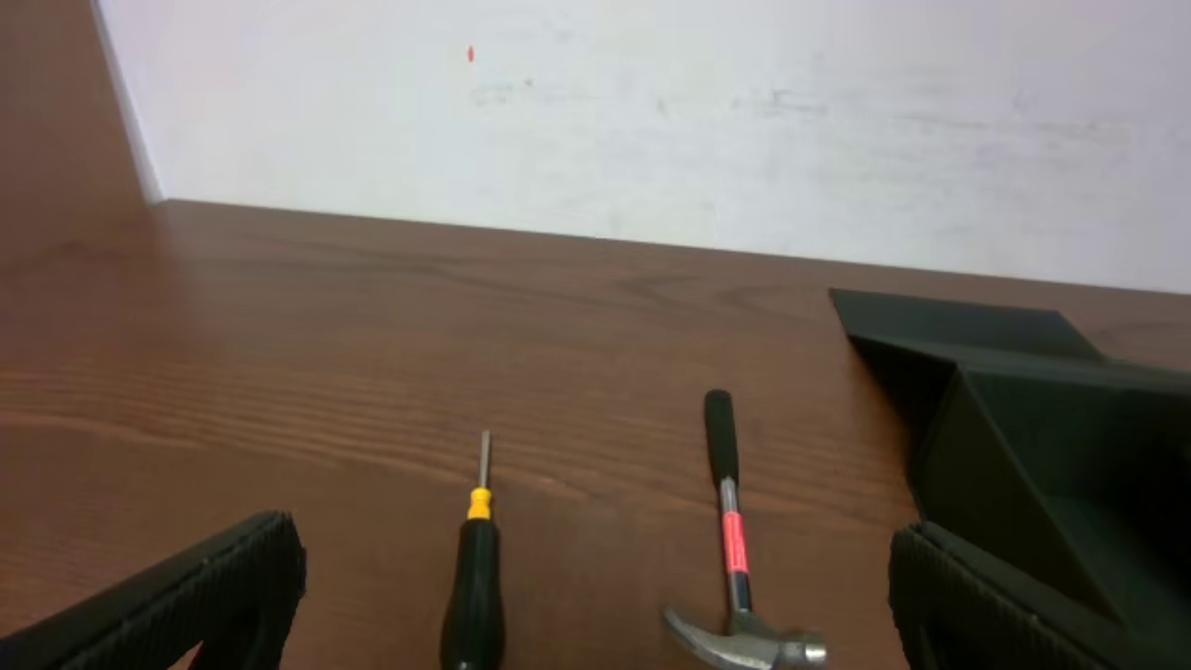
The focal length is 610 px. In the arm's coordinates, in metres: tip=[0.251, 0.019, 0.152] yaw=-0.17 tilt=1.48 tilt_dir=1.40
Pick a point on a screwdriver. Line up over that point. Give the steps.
Screwdriver: at (473, 626)
Where the gripper would land: below the picture
Gap right in the picture ≈ -0.042 m
Gap up in the picture ≈ 0.081 m
Picture right, in the arm's axes = (cos(yaw), sin(yaw)) = (cos(-0.17), sin(-0.17)) = (0.986, -0.169)
Picture up, in the arm's axes = (-sin(yaw), cos(yaw)) = (0.169, 0.986)
Move = gap right × picture right + gap up × picture up = -0.042 × (0.986, -0.169) + 0.081 × (0.169, 0.986) = (-0.028, 0.087) m
Goal = tip + move = (0.251, 0.019) + (-0.028, 0.087) = (0.223, 0.106) m
Length of the move = √((-0.028)² + 0.087²) = 0.091 m
Lined up before moving (within 0.02 m)? 0.091 ≥ 0.02, so no
